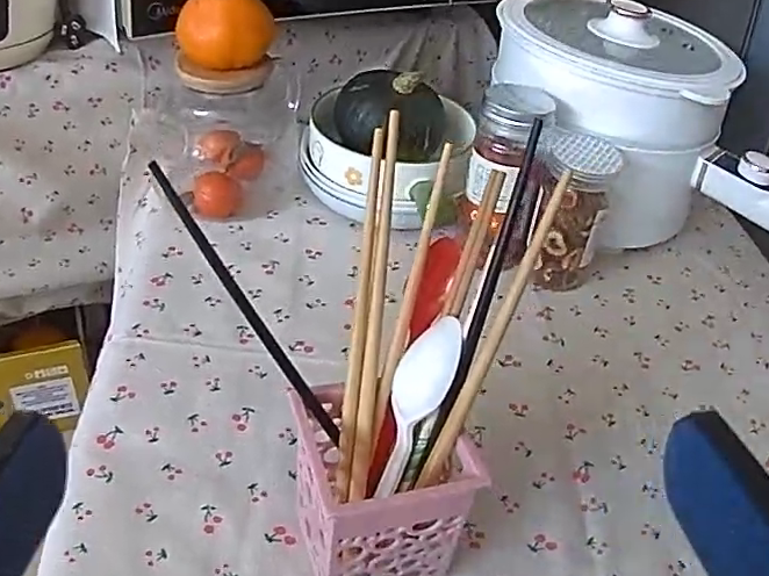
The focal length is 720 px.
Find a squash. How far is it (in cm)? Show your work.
Location: (378, 91)
Endpoints: (335, 102), (448, 126)
Span in pixels = √((448 − 335)² + (126 − 102)²) = 116 px
Physical span ≈ 10.1 cm
Depth = focal length × physical span ÷ span in pixels = 720 × 10.1 ÷ 116 = 62.7 cm
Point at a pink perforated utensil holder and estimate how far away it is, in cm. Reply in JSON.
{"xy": [383, 541], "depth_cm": 31.7}
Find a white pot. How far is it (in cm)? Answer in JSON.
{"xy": [641, 80], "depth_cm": 51.5}
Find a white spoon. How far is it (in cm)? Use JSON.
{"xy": [429, 364], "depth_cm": 32.1}
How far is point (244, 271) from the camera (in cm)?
55.6
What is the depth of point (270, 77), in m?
0.60
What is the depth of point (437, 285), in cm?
34.4
